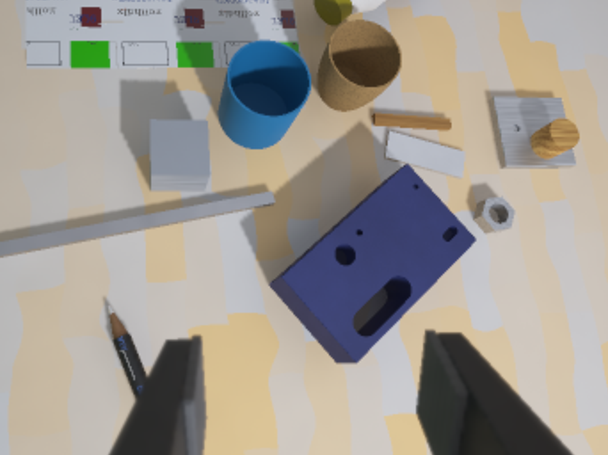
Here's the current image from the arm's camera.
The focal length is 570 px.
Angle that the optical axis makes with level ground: 70 degrees
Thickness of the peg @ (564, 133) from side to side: 0.026 metres
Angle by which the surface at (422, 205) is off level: 0 degrees
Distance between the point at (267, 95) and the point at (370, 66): 0.086 metres
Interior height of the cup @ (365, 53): 0.054 metres
